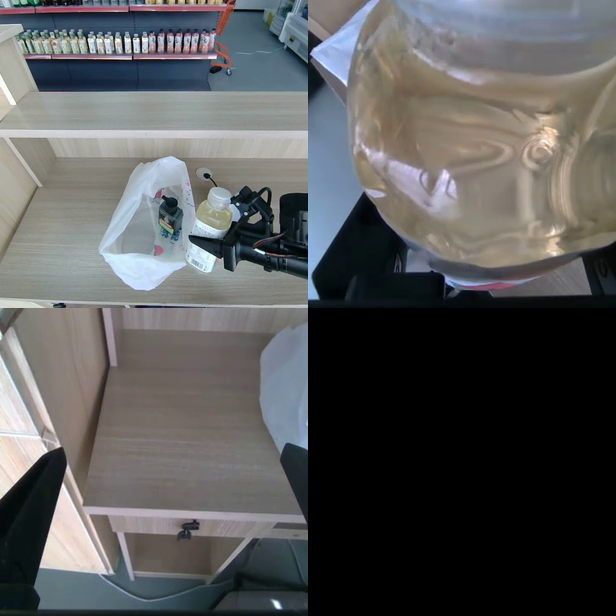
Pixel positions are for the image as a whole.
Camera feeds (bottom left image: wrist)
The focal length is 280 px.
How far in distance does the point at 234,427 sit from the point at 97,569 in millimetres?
650

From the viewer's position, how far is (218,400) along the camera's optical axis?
54.5 cm

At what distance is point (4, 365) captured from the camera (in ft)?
0.853

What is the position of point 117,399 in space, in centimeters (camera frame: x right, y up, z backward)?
(-7.0, 11.8, -53.7)

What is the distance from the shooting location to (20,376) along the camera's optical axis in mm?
284

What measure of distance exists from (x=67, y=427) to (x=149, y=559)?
663 mm

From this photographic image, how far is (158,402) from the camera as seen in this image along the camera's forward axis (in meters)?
0.536

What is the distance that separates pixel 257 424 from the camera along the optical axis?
51.6cm

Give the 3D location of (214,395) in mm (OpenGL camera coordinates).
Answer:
(115, 127, -553)

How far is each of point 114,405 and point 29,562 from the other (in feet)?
1.505

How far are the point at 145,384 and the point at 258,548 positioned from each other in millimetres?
826

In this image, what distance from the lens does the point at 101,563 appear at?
0.830m

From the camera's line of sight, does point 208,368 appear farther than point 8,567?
Yes

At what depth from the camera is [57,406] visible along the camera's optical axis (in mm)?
363

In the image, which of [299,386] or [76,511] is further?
[76,511]

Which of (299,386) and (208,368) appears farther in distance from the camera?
(208,368)

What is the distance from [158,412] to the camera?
1.715 feet
